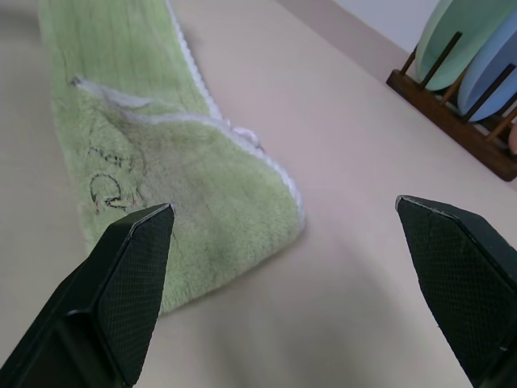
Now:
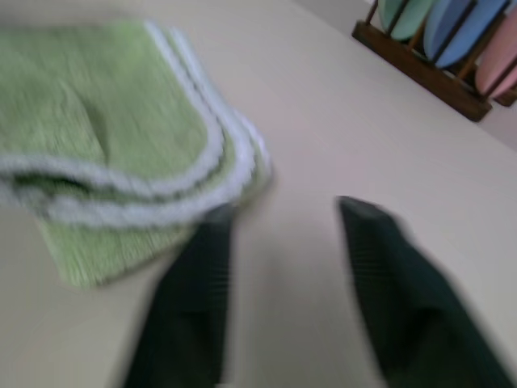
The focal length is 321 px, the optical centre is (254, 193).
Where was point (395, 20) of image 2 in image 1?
[431, 73]
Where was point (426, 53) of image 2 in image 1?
[460, 108]
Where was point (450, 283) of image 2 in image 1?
on the gripper
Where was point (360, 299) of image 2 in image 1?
on the gripper
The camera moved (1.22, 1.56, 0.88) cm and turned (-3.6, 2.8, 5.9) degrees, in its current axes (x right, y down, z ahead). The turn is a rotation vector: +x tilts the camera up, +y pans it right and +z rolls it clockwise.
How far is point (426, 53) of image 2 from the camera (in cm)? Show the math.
Match in image 1: (460, 108)
Lens distortion: small
Without the rotation = (460, 108) rotated by (3.6, -2.8, -5.9) degrees = (432, 69)
Shift in y = 69 - 53 = 16 px
Pixels from centre = 69 - 193 = -124 px
Depth = (focal length * move down - pixels from centre * move ahead) / shift = (321 * 1.56 - (-124) * 0.88) / 16 = (500.76 - (-109.12)) / 16 = 609.88 / 16 = 38.1 cm
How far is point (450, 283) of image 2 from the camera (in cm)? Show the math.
Match in image 1: it moves with the camera, so can't triangulate
Depth: about 6.5 cm
